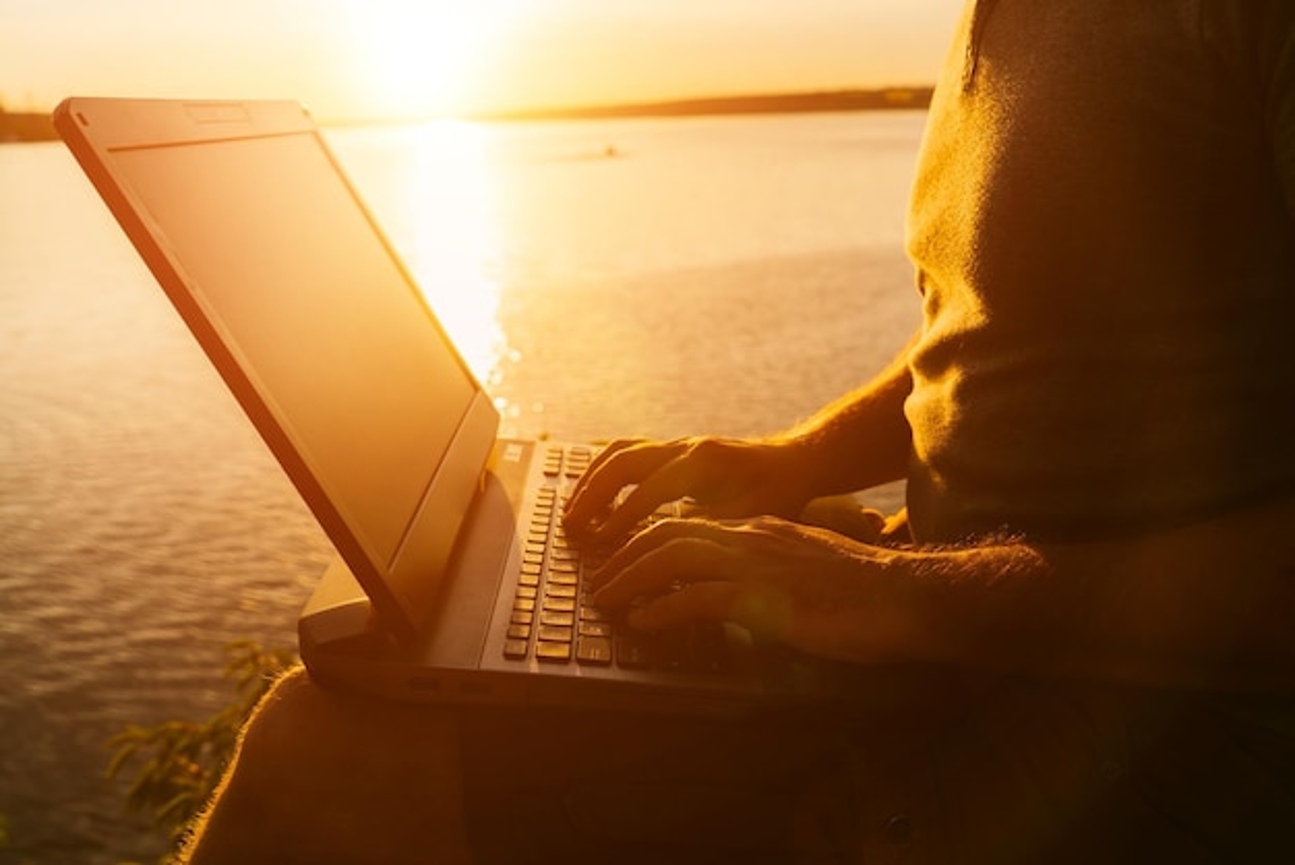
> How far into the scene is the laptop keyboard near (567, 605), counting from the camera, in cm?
Maybe 66.2 centimetres.
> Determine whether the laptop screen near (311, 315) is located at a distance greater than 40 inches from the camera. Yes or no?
no
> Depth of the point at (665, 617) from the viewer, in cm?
I'd estimate 62.1 centimetres.
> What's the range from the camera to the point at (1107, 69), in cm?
The camera is 62.4 centimetres from the point at (1107, 69).
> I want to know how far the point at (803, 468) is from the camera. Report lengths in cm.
Looks like 82.3 centimetres.
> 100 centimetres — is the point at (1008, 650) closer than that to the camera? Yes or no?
yes
